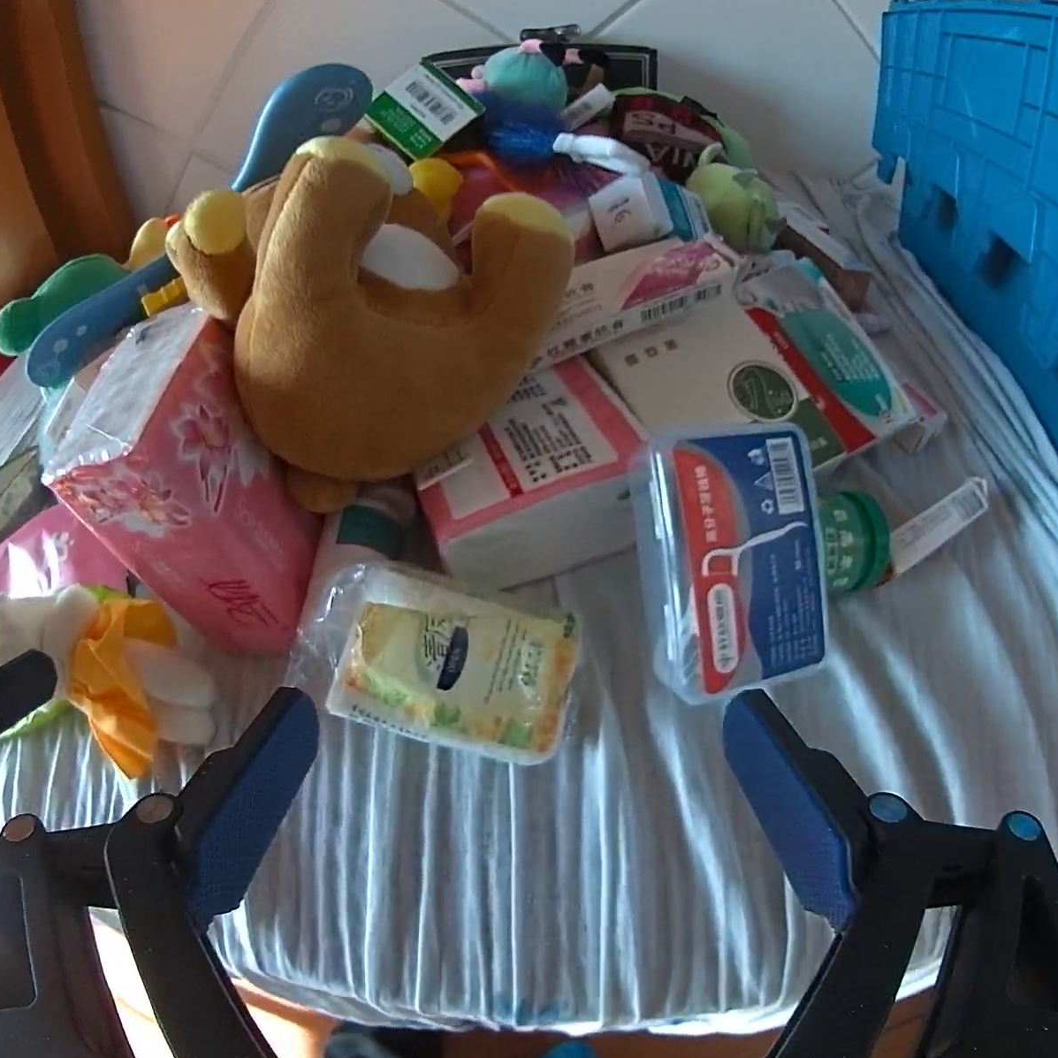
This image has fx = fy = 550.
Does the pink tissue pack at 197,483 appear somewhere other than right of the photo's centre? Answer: yes
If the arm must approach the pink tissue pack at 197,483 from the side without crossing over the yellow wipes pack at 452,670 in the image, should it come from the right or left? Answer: left
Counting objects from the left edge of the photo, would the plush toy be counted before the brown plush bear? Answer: yes
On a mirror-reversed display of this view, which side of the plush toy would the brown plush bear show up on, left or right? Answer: left
